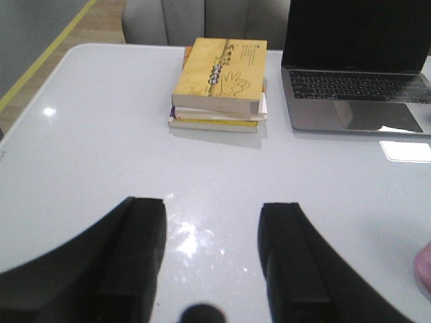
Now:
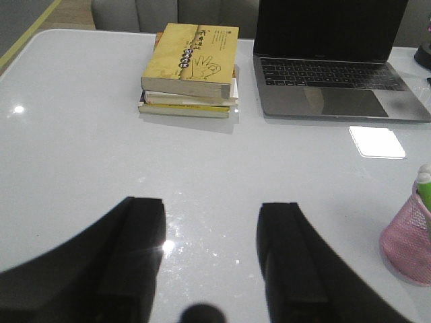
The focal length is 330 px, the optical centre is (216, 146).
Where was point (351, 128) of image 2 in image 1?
[382, 143]
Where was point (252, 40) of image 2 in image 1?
[281, 52]
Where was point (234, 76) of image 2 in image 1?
[262, 91]
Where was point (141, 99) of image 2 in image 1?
[170, 115]
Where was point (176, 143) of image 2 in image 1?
[205, 159]
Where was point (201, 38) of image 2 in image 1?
[229, 53]
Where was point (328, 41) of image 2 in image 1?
[358, 52]
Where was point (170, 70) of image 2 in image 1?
[199, 87]
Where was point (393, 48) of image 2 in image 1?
[428, 57]
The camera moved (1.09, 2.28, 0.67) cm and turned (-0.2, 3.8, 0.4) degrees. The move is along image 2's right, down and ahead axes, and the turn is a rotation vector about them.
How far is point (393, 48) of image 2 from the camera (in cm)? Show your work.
Same point in image 1: (428, 57)
Lens distortion: small
With the camera's turn undone = (428, 57) rotated by (0.2, -3.8, -0.4) degrees = (398, 58)
Parallax in y = 58 − 48 = 10 px
Pixels from centre = 58 − 146 = -88 px
Depth = (focal length × move down − pixels from centre × move ahead) / parallax = (330 × 2.28 − (-88) × 0.67) / 10 = (752.4 − (-58.96)) / 10 = 811.36 / 10 = 81.1 cm
